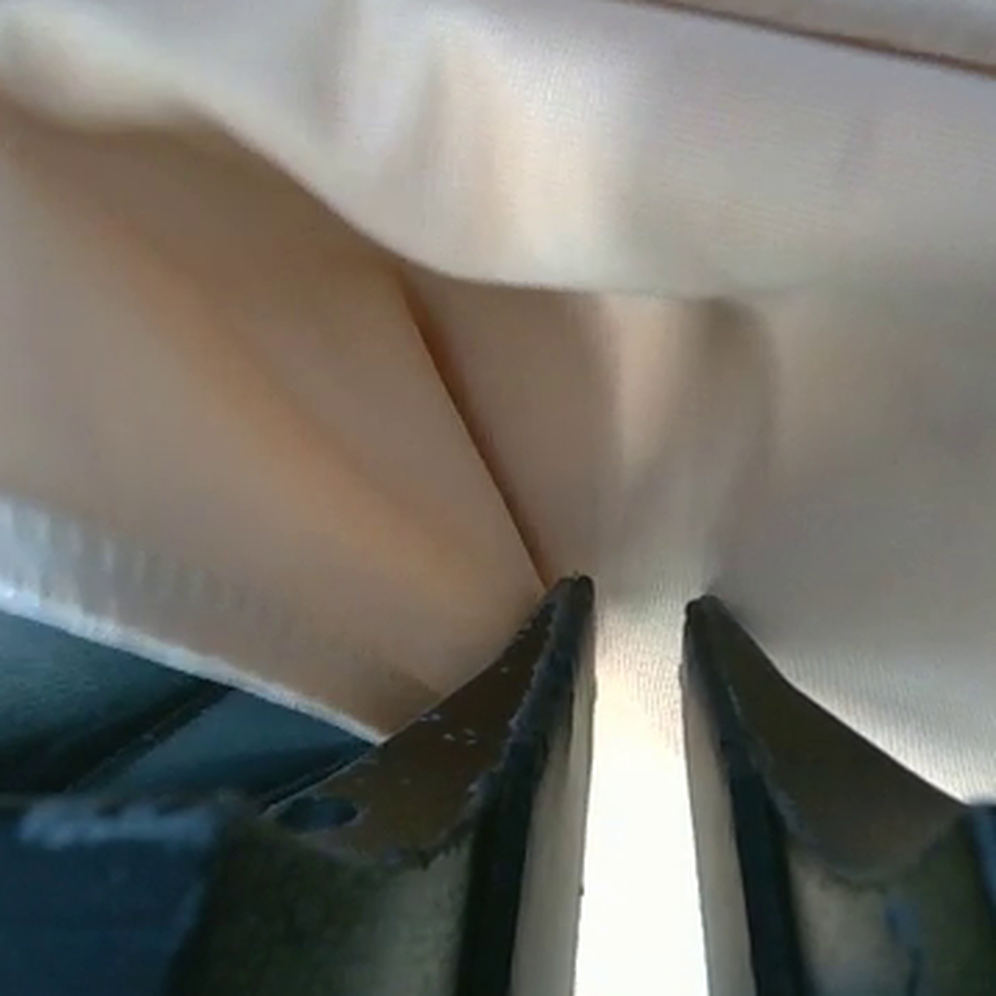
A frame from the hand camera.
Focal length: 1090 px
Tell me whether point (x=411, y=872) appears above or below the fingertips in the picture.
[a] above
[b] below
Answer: [b]
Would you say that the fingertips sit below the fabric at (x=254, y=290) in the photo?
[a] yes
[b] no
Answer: [a]
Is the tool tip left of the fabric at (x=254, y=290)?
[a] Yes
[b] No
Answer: [b]
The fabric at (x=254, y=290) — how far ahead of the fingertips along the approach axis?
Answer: 12 mm.
